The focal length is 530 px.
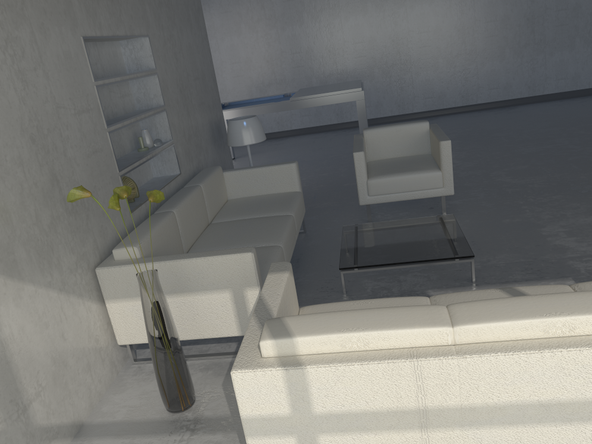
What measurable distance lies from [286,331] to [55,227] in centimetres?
132

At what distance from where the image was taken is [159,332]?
88.3 inches

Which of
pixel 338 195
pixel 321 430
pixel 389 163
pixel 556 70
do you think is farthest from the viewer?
pixel 556 70

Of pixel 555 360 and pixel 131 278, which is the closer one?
pixel 555 360

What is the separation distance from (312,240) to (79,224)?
1979 mm

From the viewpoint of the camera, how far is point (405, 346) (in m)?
1.54

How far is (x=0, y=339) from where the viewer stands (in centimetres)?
195

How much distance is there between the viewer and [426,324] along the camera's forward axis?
5.01 ft

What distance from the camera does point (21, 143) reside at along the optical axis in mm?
2186

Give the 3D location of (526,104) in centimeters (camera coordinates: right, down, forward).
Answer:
(361, -184, 829)

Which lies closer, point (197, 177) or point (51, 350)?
point (51, 350)

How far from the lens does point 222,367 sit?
265 cm

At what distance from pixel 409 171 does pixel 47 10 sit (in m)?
2.72

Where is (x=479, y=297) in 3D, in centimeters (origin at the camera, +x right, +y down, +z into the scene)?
(75, 31, 216)

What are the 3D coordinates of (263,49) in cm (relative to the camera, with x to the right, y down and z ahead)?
(-53, -276, 848)

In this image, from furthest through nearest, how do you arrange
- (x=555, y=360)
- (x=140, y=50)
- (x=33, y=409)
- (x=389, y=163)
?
(x=389, y=163)
(x=140, y=50)
(x=33, y=409)
(x=555, y=360)

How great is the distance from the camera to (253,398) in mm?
1580

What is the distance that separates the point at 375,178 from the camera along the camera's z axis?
418cm

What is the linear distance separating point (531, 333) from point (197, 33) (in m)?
4.12

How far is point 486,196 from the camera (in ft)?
14.7

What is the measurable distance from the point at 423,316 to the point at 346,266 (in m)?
1.56

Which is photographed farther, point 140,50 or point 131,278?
point 140,50

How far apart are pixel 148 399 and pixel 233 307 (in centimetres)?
58
